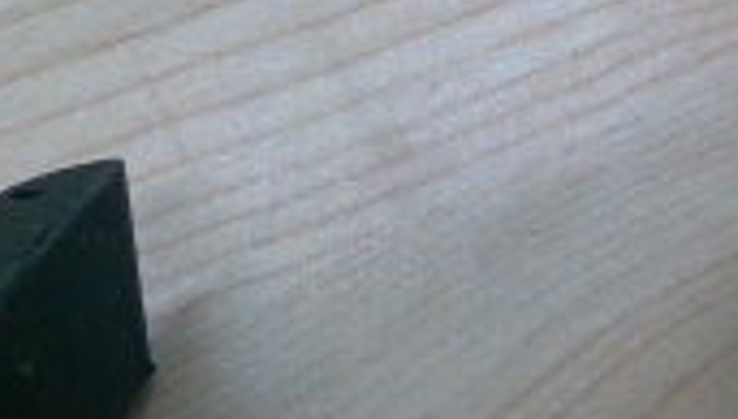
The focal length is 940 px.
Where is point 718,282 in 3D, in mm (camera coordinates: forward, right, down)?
(105, 40, 8)

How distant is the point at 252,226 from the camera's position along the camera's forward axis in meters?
0.111

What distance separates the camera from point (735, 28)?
12.0 centimetres

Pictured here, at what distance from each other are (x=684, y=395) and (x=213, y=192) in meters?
0.059

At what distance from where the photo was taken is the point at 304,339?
10.5cm

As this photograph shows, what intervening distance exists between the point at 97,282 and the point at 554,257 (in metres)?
0.051

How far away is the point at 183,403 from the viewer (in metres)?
0.102

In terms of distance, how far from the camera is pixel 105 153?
116 mm

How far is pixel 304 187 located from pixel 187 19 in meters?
0.029

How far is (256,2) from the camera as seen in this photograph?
0.411ft

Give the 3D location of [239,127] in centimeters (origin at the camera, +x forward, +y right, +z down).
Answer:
(11.7, -1.6, -1.0)

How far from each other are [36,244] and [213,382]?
0.106ft

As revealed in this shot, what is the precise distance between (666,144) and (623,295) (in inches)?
0.83

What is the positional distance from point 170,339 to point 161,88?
33 millimetres

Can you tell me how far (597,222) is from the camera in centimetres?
10.9

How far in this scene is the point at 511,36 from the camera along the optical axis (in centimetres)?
12.1

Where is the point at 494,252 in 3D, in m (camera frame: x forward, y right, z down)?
(0.108, 0.015, 0.005)

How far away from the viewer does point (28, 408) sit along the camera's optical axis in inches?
2.84
